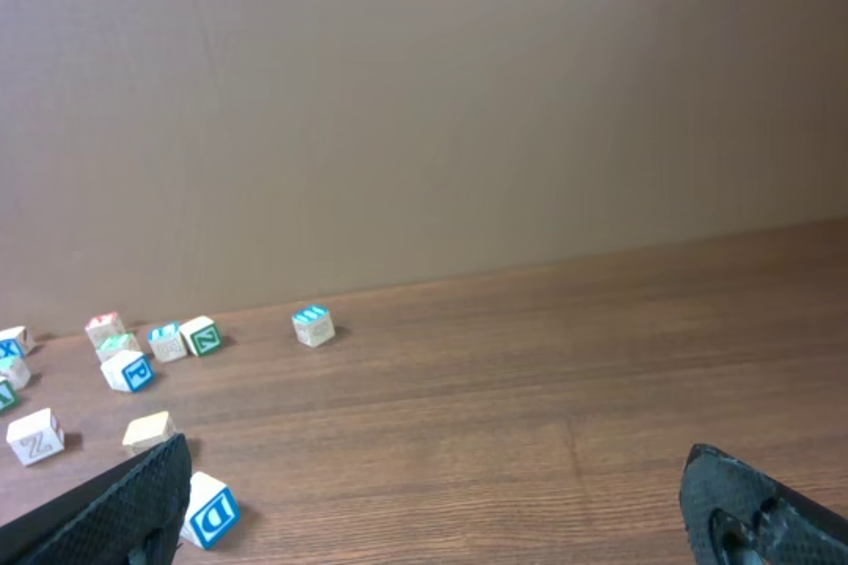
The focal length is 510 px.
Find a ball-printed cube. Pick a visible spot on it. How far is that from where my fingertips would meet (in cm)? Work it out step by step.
Where the fingertips would meet: at (435, 467), depth ≈ 9.5 cm
Ball-printed cube: at (129, 374), depth ≈ 50.0 cm
Ahead = object depth − fingertip depth = 50.0 − 9.5 = 40.5 cm
Right of the fingertips ≈ -30.3 cm
Down from the fingertips ≈ 5.8 cm
Straight-line distance = √(ahead² + right² + down²) = √(40.5² + (-30.3)² + 5.8²) = 50.9 cm
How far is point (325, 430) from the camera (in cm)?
40.3
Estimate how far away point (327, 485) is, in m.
0.350
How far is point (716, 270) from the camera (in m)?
0.543
